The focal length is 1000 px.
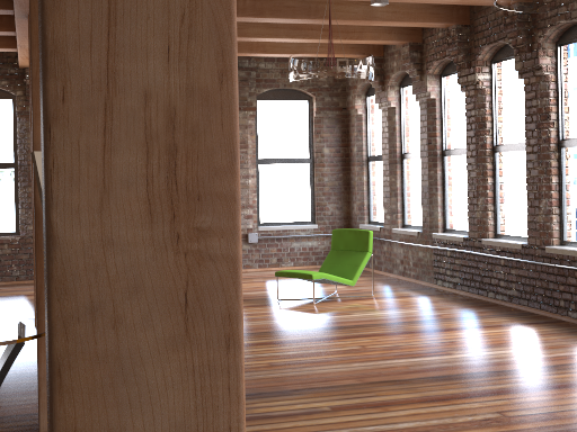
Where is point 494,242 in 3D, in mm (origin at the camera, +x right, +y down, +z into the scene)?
(2252, 292, 10811)

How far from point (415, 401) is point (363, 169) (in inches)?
368

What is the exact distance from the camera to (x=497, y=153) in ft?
36.2

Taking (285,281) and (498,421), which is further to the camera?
(285,281)

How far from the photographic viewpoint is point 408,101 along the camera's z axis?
541 inches

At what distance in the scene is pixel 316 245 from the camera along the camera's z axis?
15.8 metres

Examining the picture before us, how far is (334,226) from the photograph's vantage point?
1587 cm

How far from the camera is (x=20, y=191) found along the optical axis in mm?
14757

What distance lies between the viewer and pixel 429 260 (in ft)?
41.6

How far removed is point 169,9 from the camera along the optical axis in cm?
154

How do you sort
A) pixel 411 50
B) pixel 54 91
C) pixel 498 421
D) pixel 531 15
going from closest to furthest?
pixel 54 91
pixel 498 421
pixel 531 15
pixel 411 50

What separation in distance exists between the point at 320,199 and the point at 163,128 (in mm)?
14307

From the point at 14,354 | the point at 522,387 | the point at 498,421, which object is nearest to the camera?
the point at 14,354

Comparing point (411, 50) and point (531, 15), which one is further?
point (411, 50)

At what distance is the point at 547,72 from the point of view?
31.6 ft

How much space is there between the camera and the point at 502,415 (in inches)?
227

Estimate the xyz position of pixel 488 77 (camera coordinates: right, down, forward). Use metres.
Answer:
(2.25, -1.57, 11.07)

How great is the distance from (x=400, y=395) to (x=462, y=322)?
10.6 feet

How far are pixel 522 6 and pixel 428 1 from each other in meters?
4.29

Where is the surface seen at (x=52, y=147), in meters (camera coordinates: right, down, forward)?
(-0.35, -0.10, 1.51)

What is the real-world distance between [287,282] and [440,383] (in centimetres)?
701

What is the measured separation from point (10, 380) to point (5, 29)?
17.1 ft
